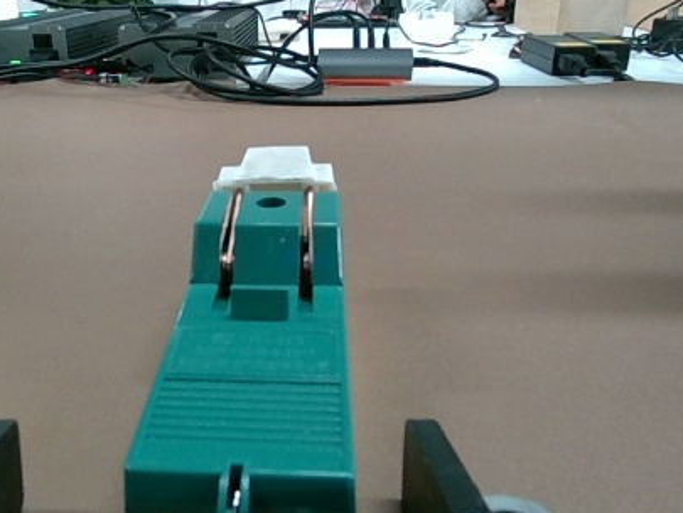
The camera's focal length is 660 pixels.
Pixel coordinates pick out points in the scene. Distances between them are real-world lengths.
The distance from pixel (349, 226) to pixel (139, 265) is 3.8 inches.
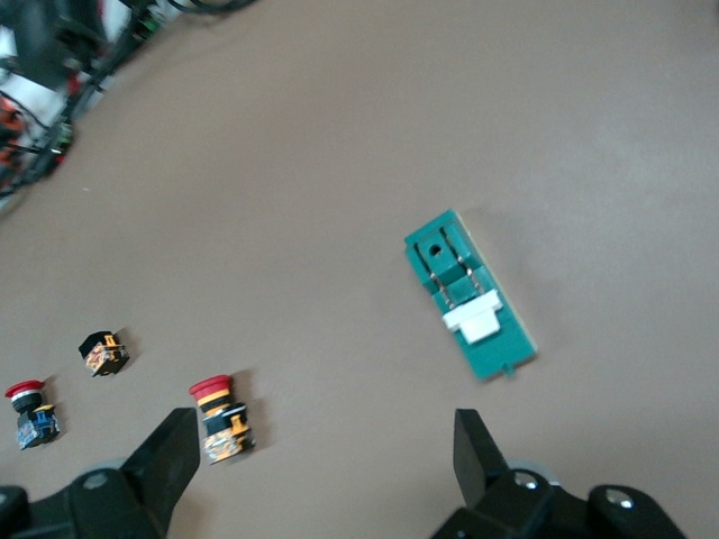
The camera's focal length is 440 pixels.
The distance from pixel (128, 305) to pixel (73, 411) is 6.3 inches.
